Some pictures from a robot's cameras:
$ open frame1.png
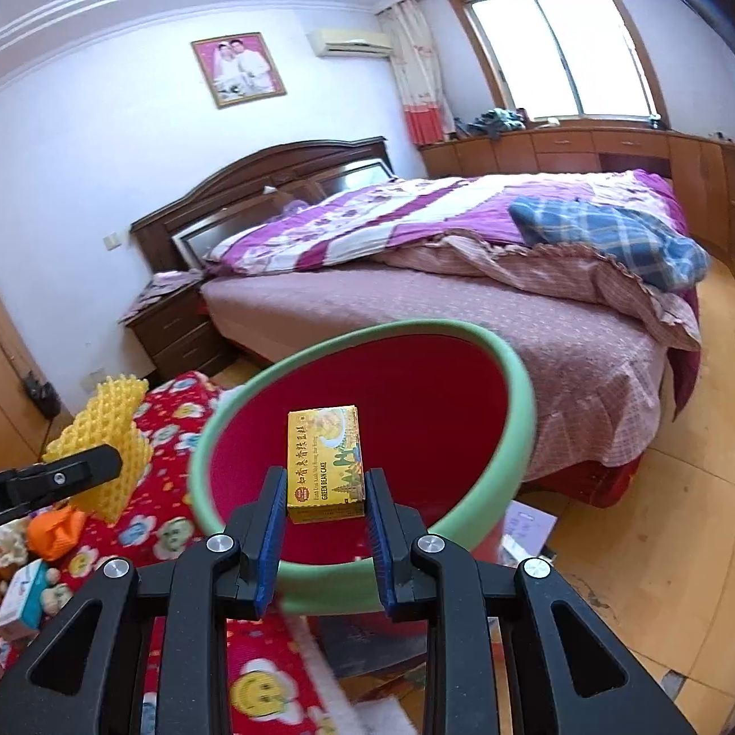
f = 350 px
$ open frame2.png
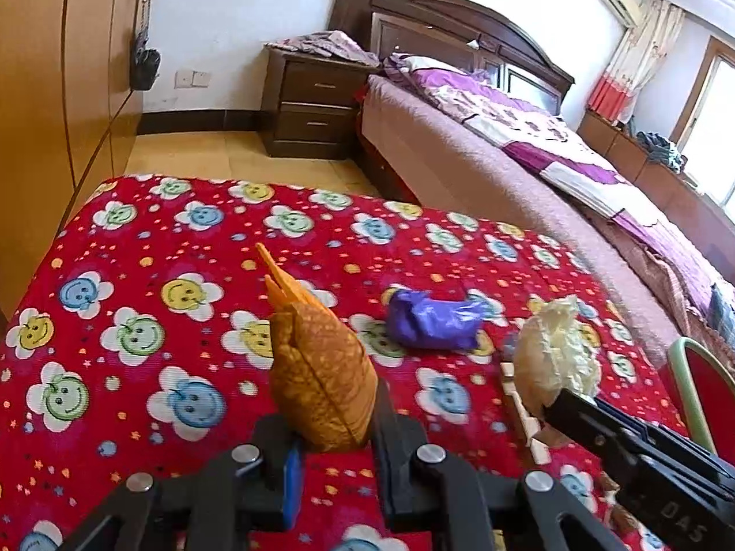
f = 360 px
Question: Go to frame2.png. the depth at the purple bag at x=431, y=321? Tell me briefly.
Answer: Maybe 209 millimeters.

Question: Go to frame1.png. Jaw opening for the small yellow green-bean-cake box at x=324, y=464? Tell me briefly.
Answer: Maybe 26 millimeters.

